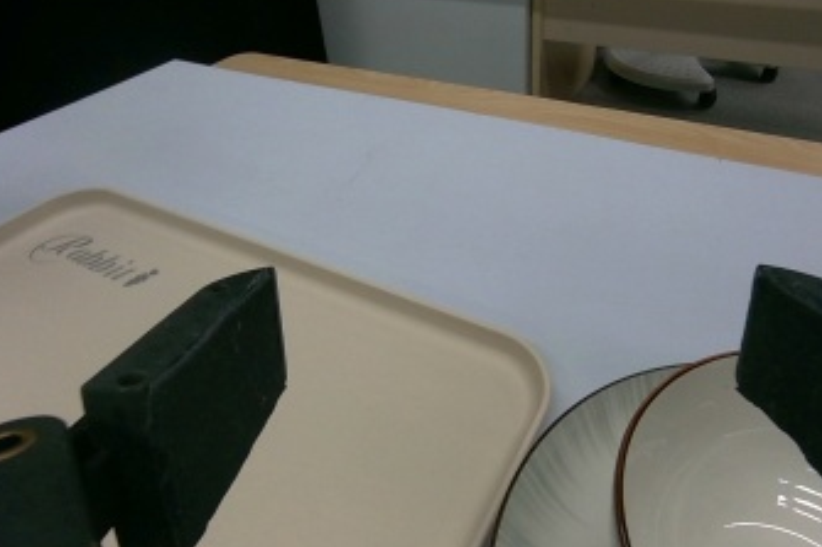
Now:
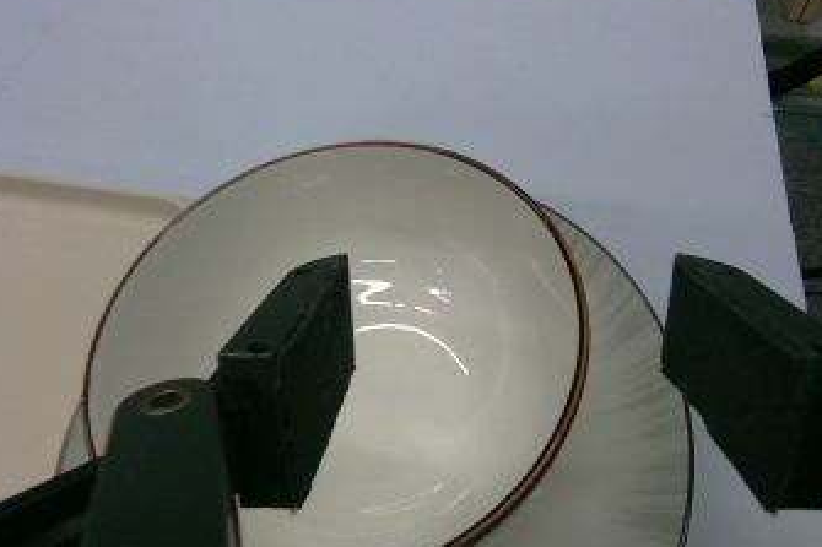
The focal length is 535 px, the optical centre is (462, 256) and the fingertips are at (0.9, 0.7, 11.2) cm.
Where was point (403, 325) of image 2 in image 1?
[776, 527]
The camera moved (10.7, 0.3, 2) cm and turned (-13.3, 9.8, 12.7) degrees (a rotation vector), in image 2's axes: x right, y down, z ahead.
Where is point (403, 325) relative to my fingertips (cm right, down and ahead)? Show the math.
Match in image 1: (776, 527)
Lens distortion: small
Corrected for the turn = (776, 527) rotated by (13.3, -9.8, -12.7) degrees = (678, 317)
Parallax in x = 678 - 403 = 275 px
Pixels from centre = 678 - 462 = 216 px
Depth = (focal length * move right - pixels from centre * move ahead) / parallax = (535 * 10.7 - 216 * 2) / 275 = (5724.5 - 432) / 275 = 5292.5 / 275 = 19.2 cm
Right of the camera = (x - centre x) * depth / focal length = (403 - 462) * 19.2 / 535 = -2.1 cm
Down from the camera = (y - centre y) * depth / focal length = (325 - 256) * 19.2 / 535 = 2.5 cm
From the fingertips = (right, down, depth) - fingertips = (-2.1, 2.5, 19.2) - (0.9, 0.7, 11.2) = (-3.0, 1.8, 8.0) cm
Between the fingers? no
